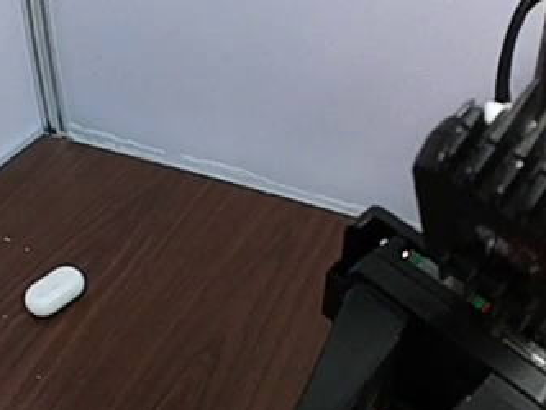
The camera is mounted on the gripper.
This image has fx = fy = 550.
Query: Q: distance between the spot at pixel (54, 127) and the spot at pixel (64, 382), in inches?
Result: Looks like 20.3 in.
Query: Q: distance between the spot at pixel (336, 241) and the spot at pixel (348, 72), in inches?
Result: Looks like 7.8 in.
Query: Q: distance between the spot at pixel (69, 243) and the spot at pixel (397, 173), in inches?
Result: Looks like 16.0 in.
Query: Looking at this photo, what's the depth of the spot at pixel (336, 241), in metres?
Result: 0.625 m from the camera.
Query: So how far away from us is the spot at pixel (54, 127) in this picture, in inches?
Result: 33.3 in or so.
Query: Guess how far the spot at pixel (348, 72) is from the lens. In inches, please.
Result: It's 24.9 in away.
